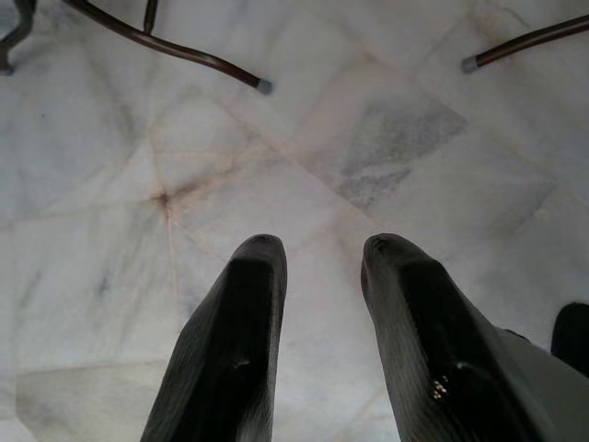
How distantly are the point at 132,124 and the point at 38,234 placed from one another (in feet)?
1.081

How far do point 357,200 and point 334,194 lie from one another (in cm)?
4.5

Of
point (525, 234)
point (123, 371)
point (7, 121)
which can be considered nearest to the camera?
point (525, 234)

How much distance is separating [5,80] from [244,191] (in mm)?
690

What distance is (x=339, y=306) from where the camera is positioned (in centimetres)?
67.9

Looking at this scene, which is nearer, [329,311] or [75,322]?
[329,311]

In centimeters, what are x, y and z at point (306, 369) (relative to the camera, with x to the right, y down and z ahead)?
(1.5, 27.2, 67.4)

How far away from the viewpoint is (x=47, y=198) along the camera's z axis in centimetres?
84.7

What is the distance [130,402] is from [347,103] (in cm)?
73.4

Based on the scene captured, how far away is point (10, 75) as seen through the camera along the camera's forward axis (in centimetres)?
90.3

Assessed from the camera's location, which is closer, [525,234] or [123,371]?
[525,234]

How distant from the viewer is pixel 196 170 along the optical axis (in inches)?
30.22

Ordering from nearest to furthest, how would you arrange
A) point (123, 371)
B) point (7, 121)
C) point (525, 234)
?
point (525, 234)
point (123, 371)
point (7, 121)

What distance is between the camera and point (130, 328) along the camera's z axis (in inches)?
29.55

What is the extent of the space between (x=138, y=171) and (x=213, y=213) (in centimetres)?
20.5

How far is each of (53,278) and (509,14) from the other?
3.559 ft

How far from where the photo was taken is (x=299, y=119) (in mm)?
744

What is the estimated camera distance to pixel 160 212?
77.1 cm

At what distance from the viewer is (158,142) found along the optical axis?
0.801 metres

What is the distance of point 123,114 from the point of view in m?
0.835

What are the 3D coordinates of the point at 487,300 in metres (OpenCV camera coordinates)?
(0.327, 0.139, 0.638)

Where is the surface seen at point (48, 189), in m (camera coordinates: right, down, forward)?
(-0.575, -0.071, 0.850)
